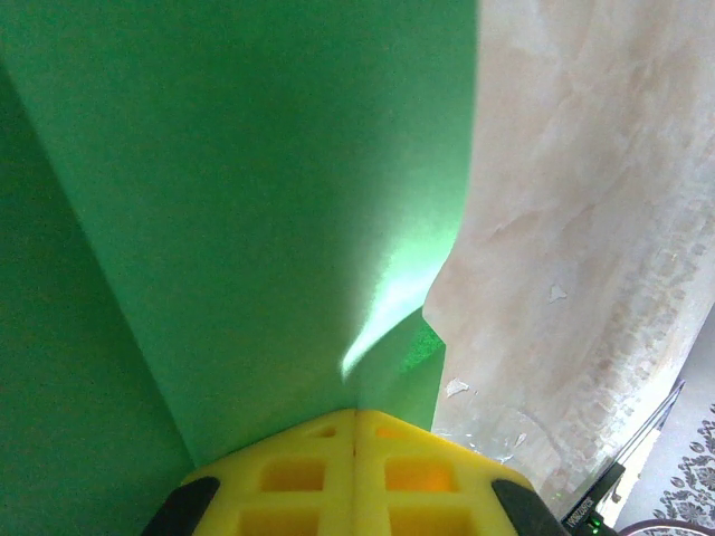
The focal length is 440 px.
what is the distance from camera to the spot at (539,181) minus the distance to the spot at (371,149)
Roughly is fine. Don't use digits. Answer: four centimetres
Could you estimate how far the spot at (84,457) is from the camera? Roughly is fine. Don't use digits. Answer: six centimetres
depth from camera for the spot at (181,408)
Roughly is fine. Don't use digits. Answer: six centimetres
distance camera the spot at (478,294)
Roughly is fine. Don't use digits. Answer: eleven centimetres
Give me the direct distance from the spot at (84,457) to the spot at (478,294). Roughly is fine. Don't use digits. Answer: nine centimetres
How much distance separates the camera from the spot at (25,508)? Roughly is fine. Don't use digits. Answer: five centimetres
